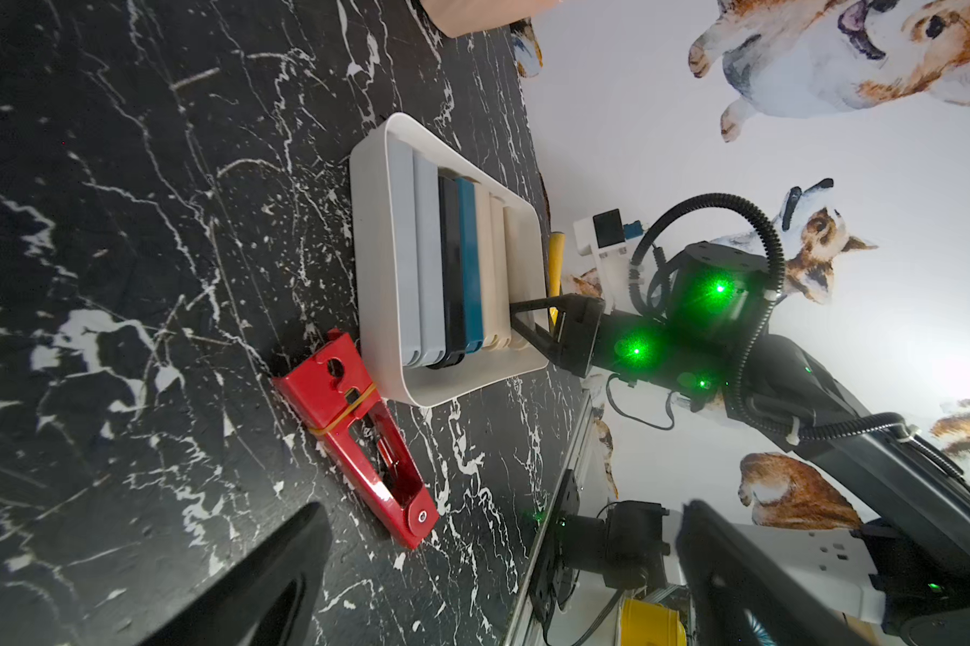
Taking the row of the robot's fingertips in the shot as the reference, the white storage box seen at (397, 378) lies above it.
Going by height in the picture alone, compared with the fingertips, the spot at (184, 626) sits lower.
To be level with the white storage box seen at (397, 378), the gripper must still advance 0.117 m.
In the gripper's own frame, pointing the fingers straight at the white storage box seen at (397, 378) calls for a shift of 0.065 m left and 0.042 m down.
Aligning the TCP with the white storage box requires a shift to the left.
